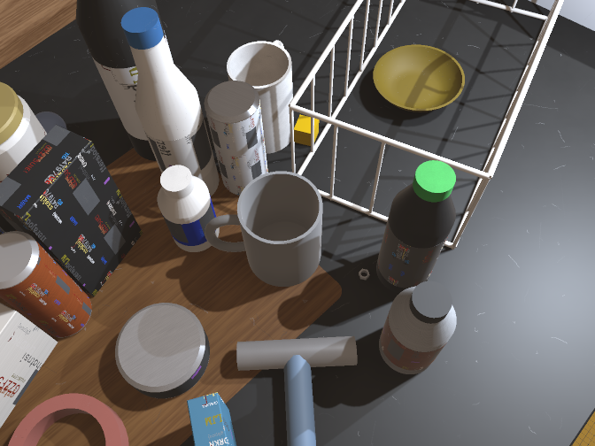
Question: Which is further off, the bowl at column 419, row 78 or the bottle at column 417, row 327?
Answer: The bowl.

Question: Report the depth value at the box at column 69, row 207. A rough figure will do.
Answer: ~459 mm.

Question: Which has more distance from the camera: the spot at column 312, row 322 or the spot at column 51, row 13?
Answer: The spot at column 51, row 13.

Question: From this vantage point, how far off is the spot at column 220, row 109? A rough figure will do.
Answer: ~503 mm.

